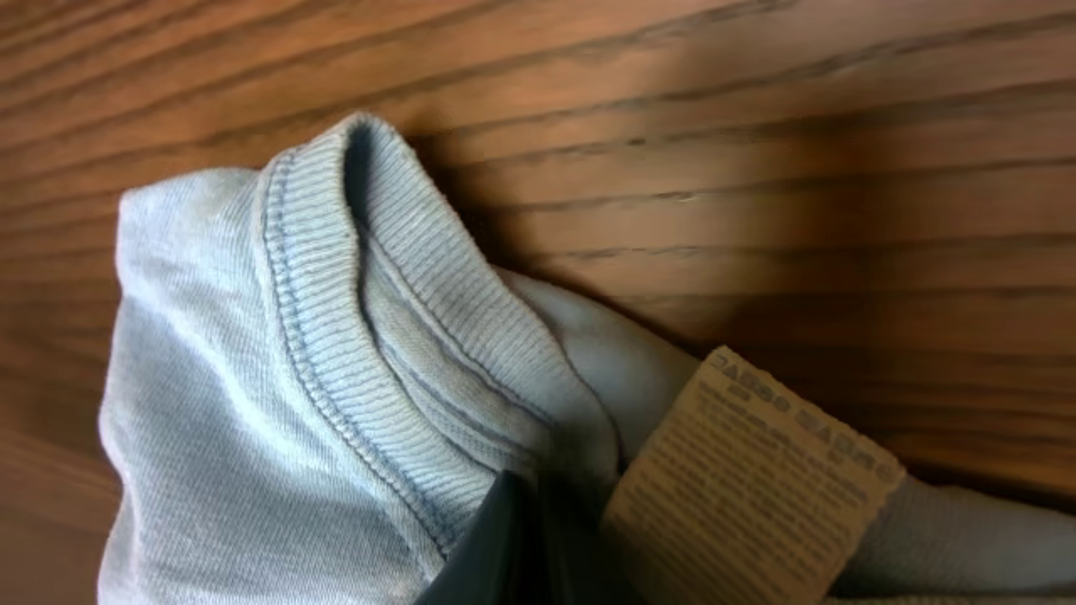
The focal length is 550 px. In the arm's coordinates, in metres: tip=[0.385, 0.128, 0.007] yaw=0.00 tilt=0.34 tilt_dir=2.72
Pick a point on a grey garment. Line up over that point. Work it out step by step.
Grey garment: pixel (348, 370)
Spot straight below the gripper: (558, 450)
Offset right in the picture ≈ -0.035 m
Offset up in the picture ≈ 0.020 m
Picture right, in the arm's axes = (cos(yaw), sin(yaw)) = (cos(0.00), sin(0.00)) = (1.000, 0.000)
Picture up, in the arm's axes = (-sin(yaw), cos(yaw)) = (0.000, 1.000)
Move = offset right × picture right + offset up × picture up = -0.035 × (1.000, 0.000) + 0.020 × (0.000, 1.000) = (-0.035, 0.020) m
Target = tip + move = (0.385, 0.128) + (-0.035, 0.020) = (0.350, 0.148) m
Length of the move = √((-0.035)² + 0.020²) = 0.040 m
Lined up already (within 0.02 m)? 0.040 ≥ 0.02, so no
